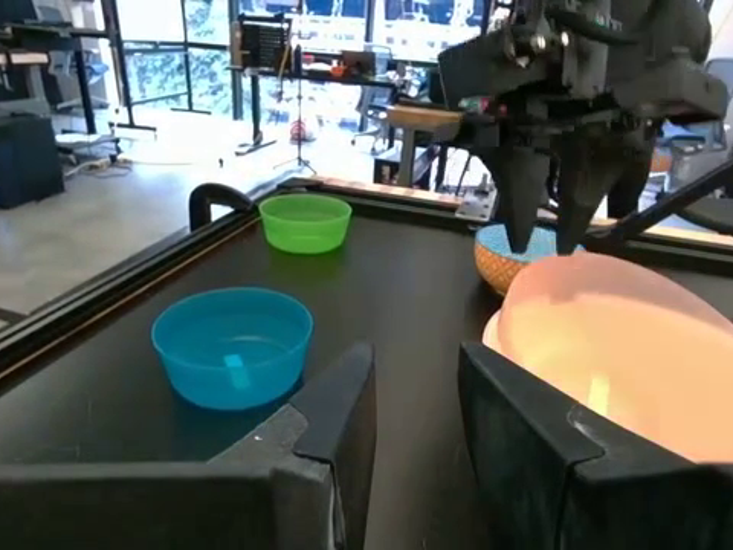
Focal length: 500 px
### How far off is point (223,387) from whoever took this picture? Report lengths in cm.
approx. 33.6 cm

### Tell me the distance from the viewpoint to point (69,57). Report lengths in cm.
approx. 350.0 cm

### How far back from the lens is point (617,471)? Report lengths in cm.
approx. 5.5 cm

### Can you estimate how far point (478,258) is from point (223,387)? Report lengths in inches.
approx. 12.7 in

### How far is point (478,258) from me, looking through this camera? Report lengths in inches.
approx. 21.6 in

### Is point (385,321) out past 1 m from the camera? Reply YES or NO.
NO

